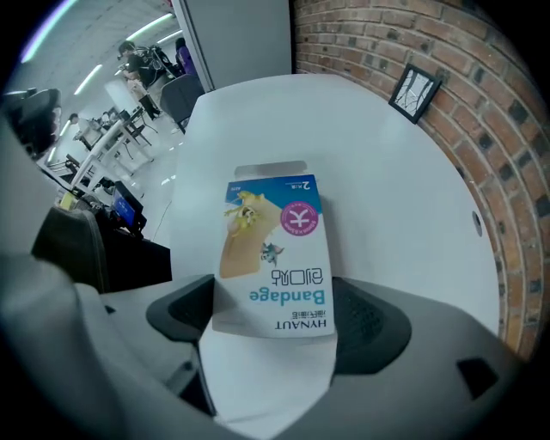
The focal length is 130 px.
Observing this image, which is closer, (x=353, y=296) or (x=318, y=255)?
(x=353, y=296)

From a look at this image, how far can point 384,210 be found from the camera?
0.129 meters

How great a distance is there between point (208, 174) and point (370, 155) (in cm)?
24.7

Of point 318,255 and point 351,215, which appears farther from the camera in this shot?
point 351,215

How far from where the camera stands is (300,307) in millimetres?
69

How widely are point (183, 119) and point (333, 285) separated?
175.4 cm

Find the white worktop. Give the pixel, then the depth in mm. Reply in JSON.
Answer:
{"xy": [386, 189], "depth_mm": 139}

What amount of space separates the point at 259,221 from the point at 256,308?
0.060 meters

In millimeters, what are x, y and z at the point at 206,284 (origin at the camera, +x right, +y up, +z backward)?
(-42, -44, -71)

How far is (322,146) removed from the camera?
17.5cm

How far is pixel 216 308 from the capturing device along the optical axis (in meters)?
0.072

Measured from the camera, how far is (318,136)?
186 mm

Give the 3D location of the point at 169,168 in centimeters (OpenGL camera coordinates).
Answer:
(-129.8, 59.1, -131.7)

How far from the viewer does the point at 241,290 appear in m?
0.077

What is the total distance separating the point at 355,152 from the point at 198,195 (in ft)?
0.773

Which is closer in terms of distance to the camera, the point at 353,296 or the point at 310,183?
the point at 353,296

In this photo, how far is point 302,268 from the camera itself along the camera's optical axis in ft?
0.266

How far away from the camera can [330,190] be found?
0.145 meters
